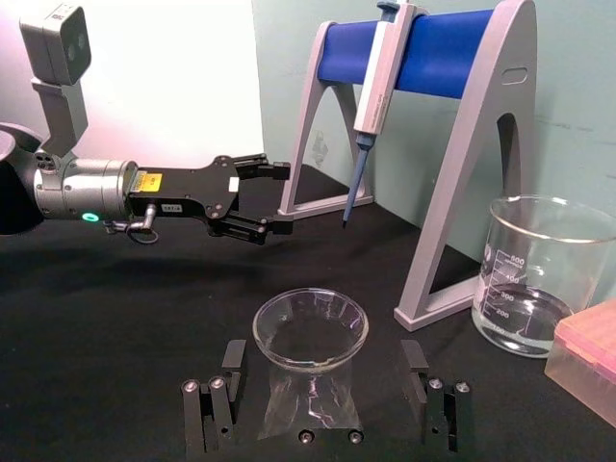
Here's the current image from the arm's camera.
The spot at pixel (334,236) appears at a camera distance of 537 millimeters.
The spot at pixel (498,107) and the spot at pixel (541,377) are 221 millimeters apart.
The estimated depth of the spot at pixel (102,209) from the camera is 334 millimeters.
The distance separating the spot at pixel (102,209) and the spot at pixel (112,240) is roughly 227 millimeters.
